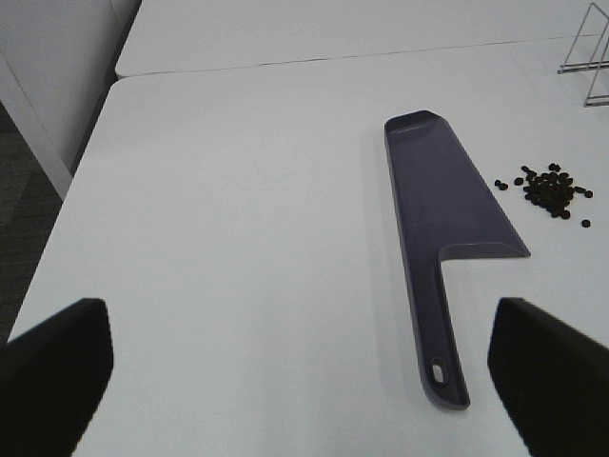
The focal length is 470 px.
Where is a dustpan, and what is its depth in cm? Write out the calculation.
Position in the image: (438, 196)
Edge pixels: (404, 266), (526, 247)
Apparent size = √((526 - 404)² + (266 - 247)²) = 123 px
Physical size ≈ 11.9 cm
Depth = focal length · physical size / apparent size = 470 · 11.9 / 123 = 45.5 cm
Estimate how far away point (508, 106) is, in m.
0.59
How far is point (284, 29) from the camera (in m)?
0.76
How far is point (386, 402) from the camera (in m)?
0.37
